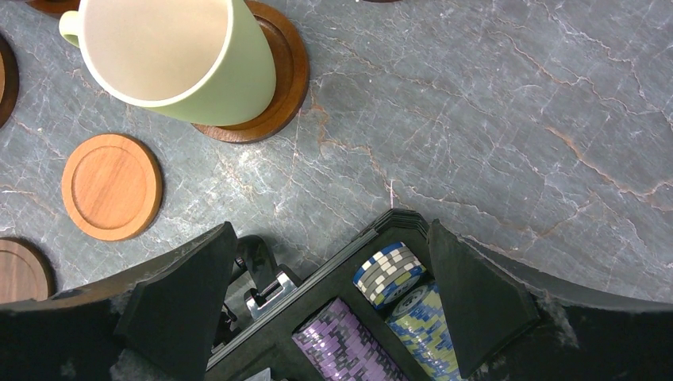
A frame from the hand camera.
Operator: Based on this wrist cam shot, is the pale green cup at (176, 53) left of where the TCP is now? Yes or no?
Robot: yes
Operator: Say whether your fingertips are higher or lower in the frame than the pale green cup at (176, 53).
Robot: lower
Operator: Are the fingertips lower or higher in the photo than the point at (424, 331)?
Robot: higher
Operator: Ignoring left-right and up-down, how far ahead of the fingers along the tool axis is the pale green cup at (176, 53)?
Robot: 133 mm
